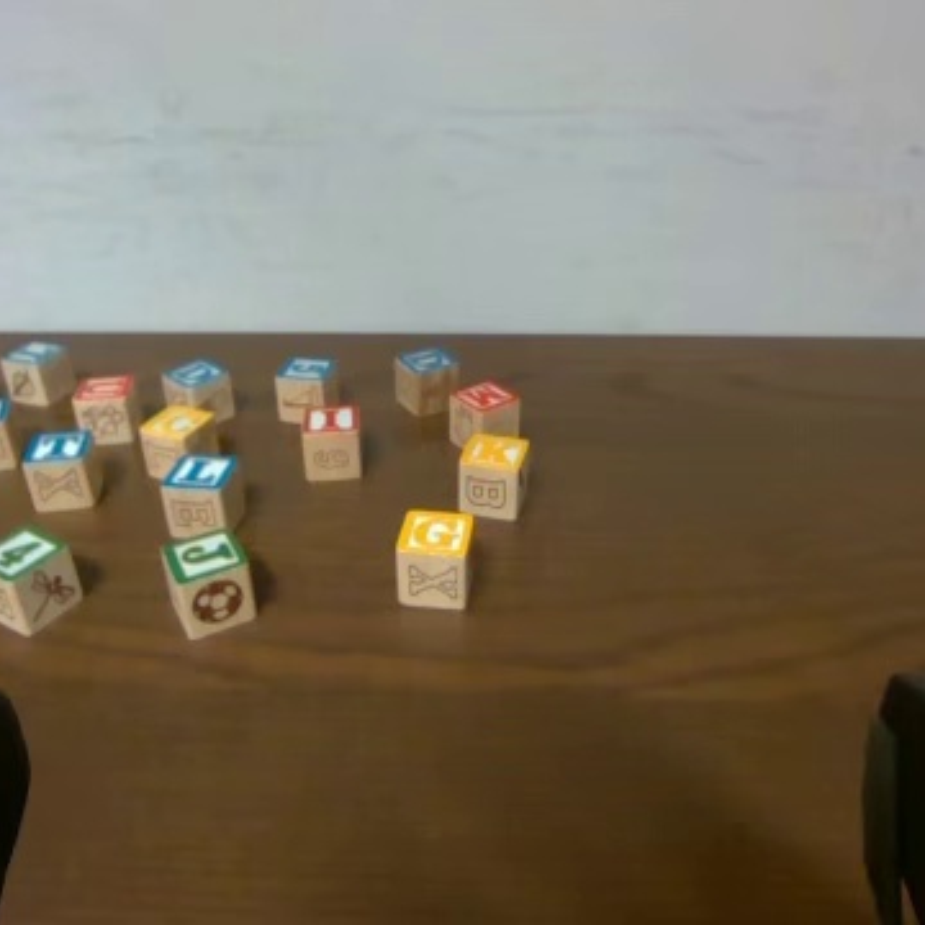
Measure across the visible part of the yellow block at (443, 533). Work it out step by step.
Physical size ≈ 3.0 cm
Edge pixels: (401, 529), (470, 536)
Size in pixels = √((470 - 401)² + (536 - 529)²) = 69 px
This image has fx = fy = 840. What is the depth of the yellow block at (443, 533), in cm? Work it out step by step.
Distance from the camera = focal length · physical size / size in pixels = 840 · 3.0 / 69 = 36.5 cm
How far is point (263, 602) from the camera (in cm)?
36.6
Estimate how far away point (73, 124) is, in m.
0.560
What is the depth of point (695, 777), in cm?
28.5
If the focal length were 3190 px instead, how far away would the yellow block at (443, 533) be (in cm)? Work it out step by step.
Distance from the camera = focal length · physical size / size in pixels = 3190 · 3.0 / 69 = 138.7 cm
